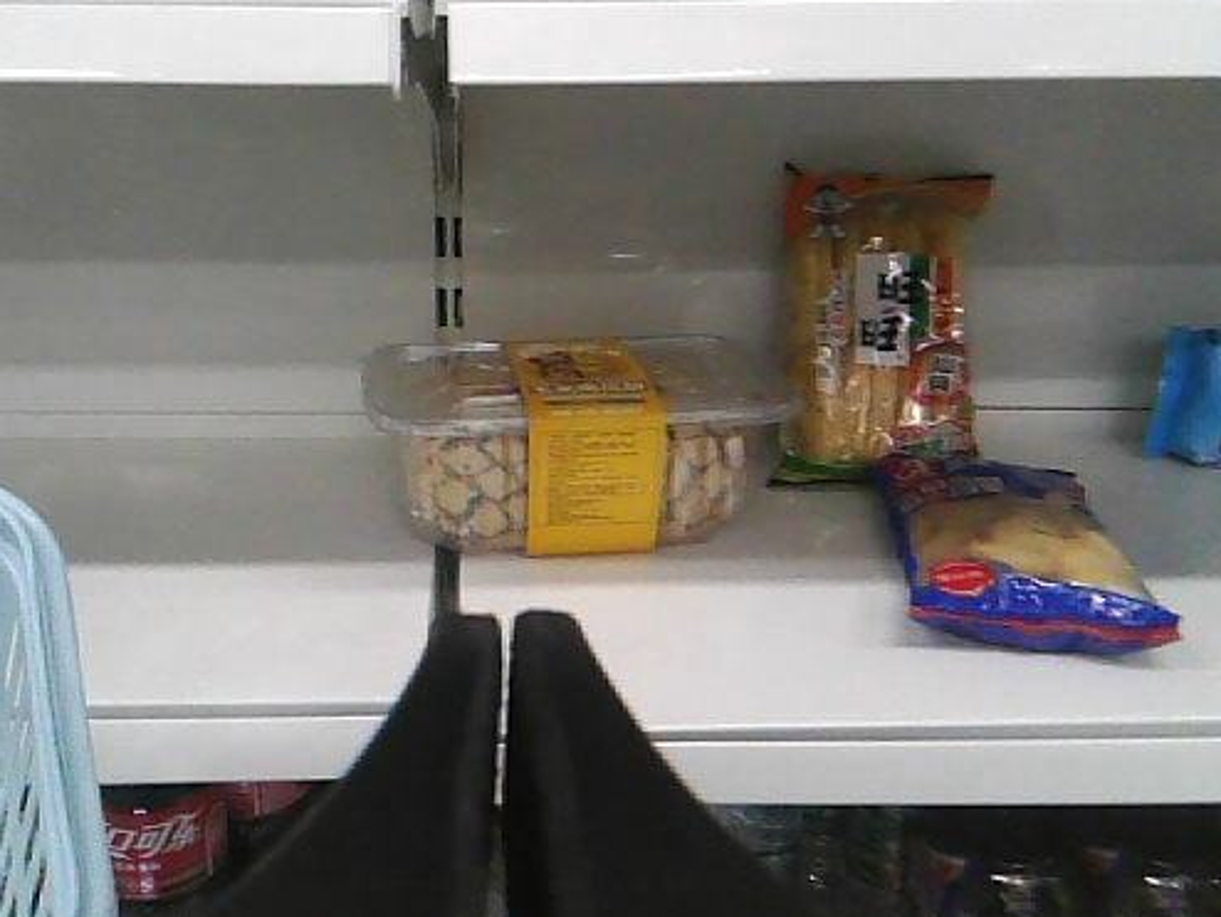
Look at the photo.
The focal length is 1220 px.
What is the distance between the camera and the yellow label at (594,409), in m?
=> It's about 0.634 m away.
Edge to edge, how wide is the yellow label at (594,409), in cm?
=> I'd put it at 7.1 cm.
